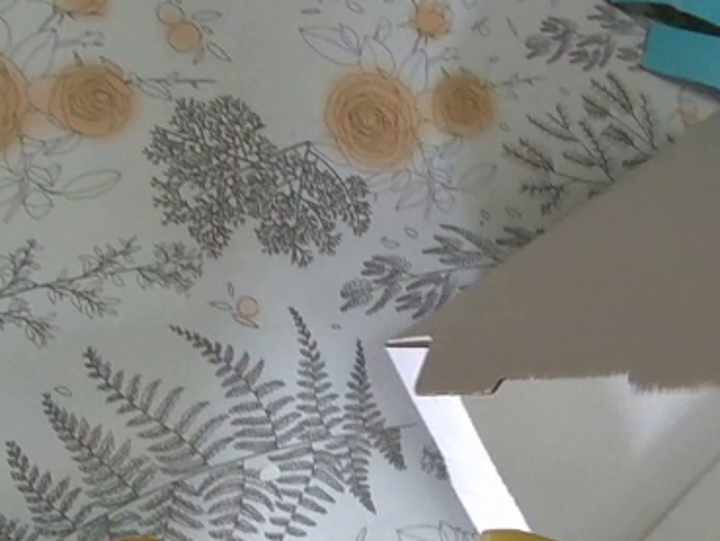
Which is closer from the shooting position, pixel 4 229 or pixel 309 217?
pixel 4 229

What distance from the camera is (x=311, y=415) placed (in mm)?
269

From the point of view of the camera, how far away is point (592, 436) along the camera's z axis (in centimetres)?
30.6

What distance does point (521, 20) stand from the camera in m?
0.34

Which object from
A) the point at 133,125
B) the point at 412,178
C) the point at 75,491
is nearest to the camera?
the point at 75,491

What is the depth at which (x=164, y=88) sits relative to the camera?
0.893 feet

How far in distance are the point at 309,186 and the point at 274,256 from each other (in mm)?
31

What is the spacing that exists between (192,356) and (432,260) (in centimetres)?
10.1

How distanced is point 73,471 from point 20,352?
42mm

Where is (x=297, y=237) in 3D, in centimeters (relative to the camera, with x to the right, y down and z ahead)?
(-2.3, -1.2, 28.0)

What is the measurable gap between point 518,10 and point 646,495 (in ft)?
0.69

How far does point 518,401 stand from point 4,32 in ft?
0.75

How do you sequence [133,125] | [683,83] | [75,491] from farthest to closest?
1. [683,83]
2. [133,125]
3. [75,491]

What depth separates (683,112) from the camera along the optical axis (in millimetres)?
365

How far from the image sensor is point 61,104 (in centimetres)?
25.7

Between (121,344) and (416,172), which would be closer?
(121,344)

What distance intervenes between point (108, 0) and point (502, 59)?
6.42 inches

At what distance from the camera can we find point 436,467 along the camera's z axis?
0.930 ft

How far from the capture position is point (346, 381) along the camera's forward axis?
0.28 m

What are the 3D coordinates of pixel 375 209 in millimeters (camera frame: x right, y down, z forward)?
(6, -23, 295)

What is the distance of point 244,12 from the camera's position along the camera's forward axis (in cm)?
29.0

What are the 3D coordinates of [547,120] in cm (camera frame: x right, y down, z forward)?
(8.0, -6.4, 33.4)

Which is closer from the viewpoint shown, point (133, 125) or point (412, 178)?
point (133, 125)
